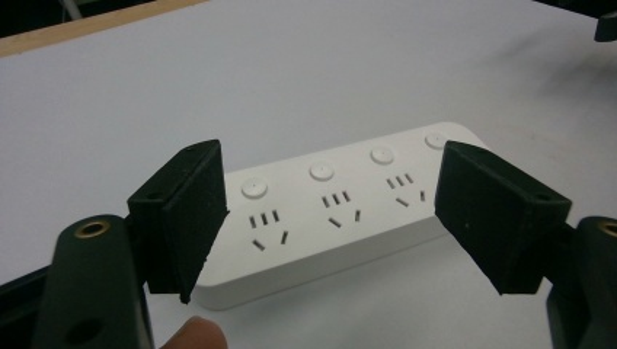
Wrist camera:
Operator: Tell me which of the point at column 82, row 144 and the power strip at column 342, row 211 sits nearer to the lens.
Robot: the power strip at column 342, row 211
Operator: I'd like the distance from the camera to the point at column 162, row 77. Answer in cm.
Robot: approximately 31.7 centimetres
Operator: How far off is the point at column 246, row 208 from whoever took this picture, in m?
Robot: approximately 0.177 metres
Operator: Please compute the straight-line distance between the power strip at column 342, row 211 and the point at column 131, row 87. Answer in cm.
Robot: approximately 25.2 centimetres
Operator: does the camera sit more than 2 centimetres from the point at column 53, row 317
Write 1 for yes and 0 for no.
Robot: 1
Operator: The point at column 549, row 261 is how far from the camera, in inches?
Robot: approximately 2.9 inches
